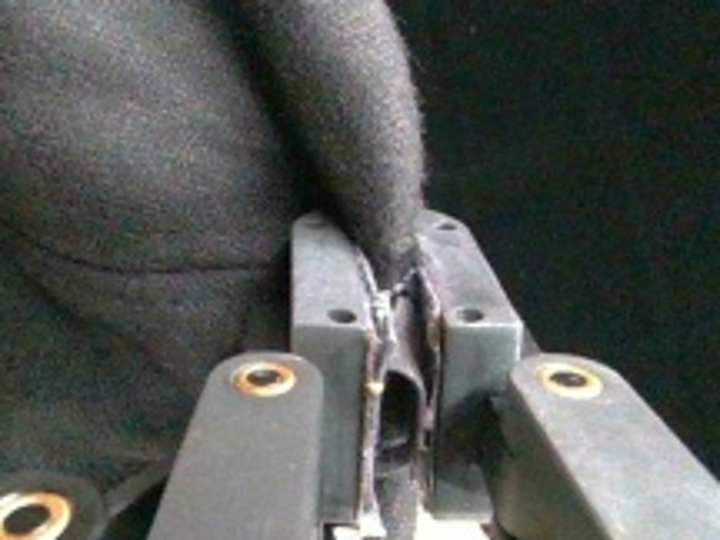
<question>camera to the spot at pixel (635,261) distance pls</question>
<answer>129cm.</answer>
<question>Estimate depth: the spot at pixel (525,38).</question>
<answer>133cm.</answer>
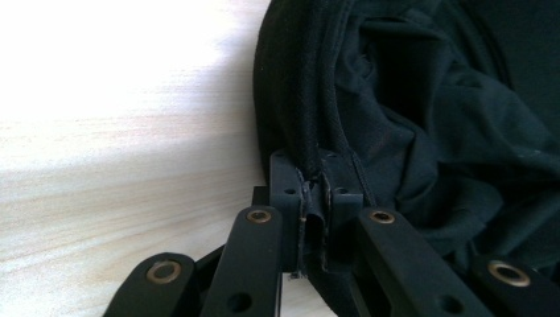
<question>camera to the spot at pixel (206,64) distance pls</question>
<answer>15cm.</answer>
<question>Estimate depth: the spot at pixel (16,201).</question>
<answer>11cm.</answer>
